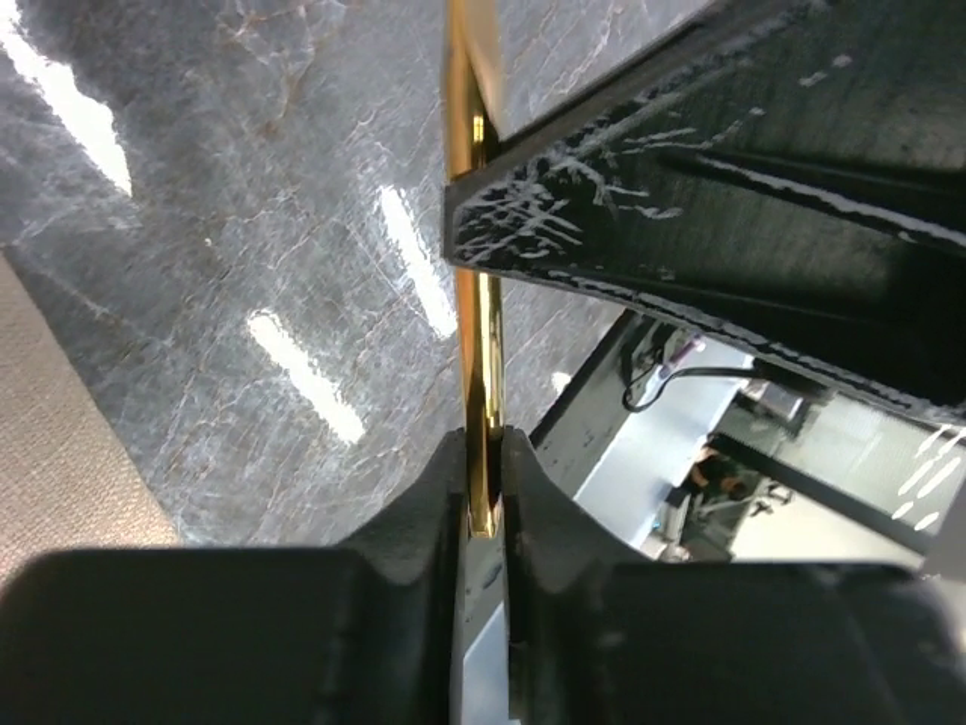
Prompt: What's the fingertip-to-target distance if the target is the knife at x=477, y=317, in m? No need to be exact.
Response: 0.05 metres

